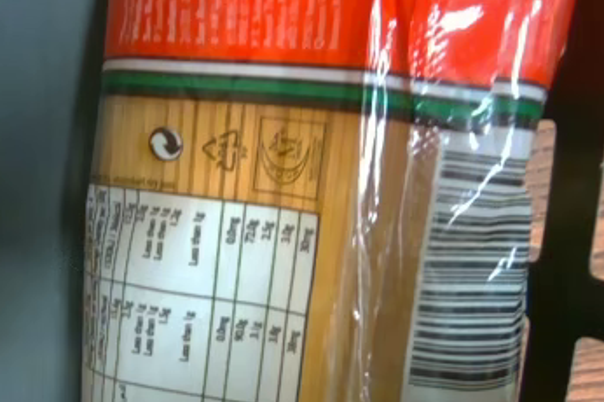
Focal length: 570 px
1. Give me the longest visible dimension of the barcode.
1.4 in.
